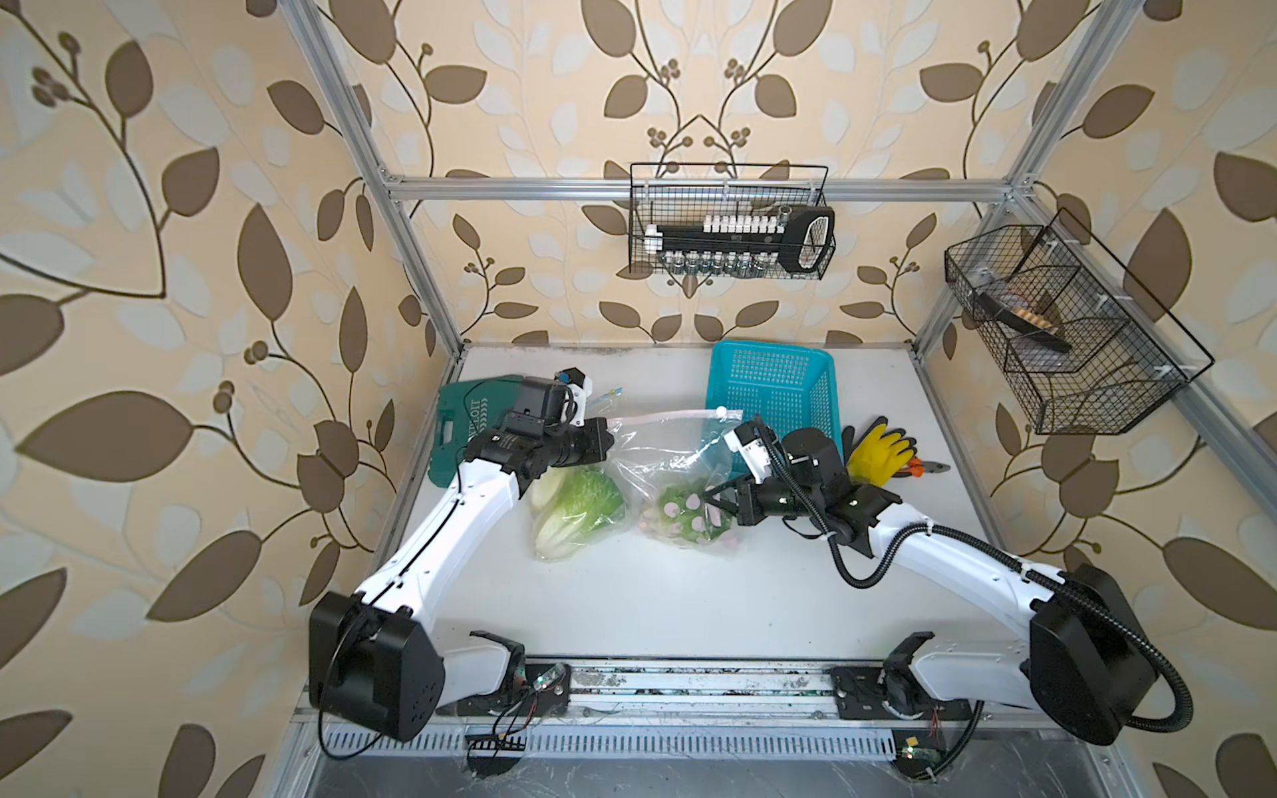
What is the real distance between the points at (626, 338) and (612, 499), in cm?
50.6
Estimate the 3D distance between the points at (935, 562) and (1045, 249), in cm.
63.6
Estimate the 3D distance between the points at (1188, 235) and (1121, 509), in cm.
39.3
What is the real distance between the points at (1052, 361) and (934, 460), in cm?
33.1
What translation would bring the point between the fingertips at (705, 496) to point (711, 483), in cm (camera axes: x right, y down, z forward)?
1.0, -2.3, -1.0
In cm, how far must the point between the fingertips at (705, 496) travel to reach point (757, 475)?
11.1
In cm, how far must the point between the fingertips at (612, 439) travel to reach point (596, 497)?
11.6
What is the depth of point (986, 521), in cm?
97.0
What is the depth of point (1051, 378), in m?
0.861
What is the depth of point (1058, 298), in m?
0.796
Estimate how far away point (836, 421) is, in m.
0.958
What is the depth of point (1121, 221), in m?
0.732
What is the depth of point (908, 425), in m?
1.072
